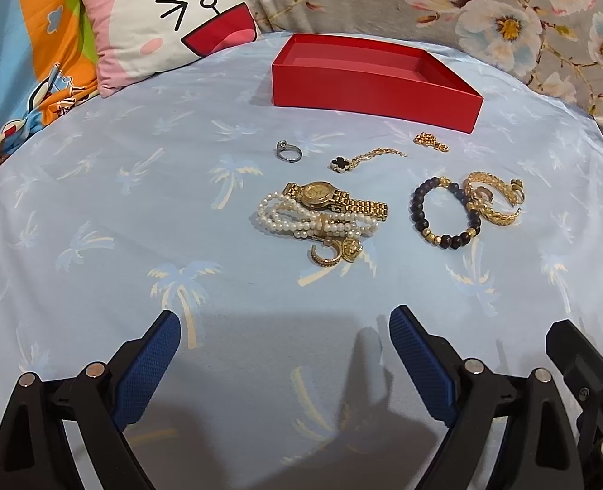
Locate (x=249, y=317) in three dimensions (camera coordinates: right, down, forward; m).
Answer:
(-0.025, 0.035, 0.131)

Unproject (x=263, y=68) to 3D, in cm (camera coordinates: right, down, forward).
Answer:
(-5.6, -27.7, 37.3)

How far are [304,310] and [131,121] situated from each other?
0.298m

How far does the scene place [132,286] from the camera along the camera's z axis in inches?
5.34

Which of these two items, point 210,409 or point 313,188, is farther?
point 313,188

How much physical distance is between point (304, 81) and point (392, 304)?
23.3 cm

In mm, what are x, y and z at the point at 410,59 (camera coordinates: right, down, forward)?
(206, -333, 398)

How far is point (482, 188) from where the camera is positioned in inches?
7.91

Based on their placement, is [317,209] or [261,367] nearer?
[261,367]

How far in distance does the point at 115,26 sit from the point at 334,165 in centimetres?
47.3

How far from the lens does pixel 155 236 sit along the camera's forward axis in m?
0.159

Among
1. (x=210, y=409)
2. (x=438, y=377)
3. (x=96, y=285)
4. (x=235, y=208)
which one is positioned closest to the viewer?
(x=438, y=377)

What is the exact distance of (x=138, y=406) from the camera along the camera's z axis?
0.218ft

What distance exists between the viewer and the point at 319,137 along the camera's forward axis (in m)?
0.236

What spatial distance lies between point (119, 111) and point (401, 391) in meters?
0.425

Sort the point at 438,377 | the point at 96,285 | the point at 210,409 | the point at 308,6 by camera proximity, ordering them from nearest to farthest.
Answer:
the point at 438,377, the point at 210,409, the point at 96,285, the point at 308,6

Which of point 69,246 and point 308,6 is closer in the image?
point 69,246

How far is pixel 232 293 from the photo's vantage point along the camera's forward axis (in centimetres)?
13.9

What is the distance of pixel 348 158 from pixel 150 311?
18.0cm

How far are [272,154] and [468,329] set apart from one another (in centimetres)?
18.7

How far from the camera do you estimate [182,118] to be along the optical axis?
260mm

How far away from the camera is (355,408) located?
10.5cm

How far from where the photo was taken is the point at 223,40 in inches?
16.52
